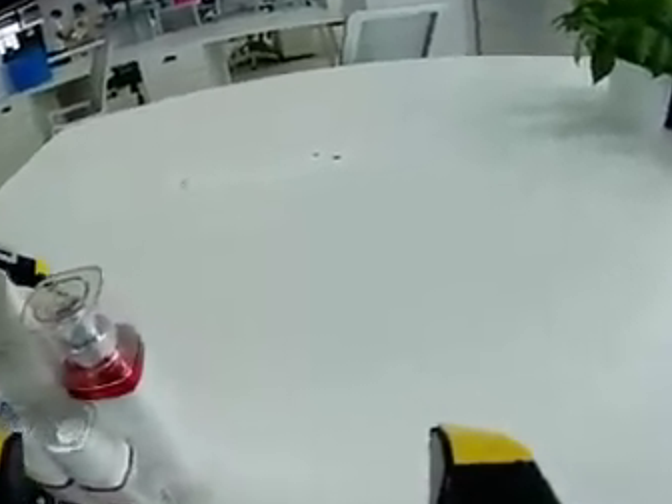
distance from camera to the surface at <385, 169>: 56.3 centimetres
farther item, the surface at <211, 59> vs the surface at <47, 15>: the surface at <47, 15>
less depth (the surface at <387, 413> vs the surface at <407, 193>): the surface at <387, 413>
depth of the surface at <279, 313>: 36.3 centimetres
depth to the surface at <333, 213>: 48.6 centimetres
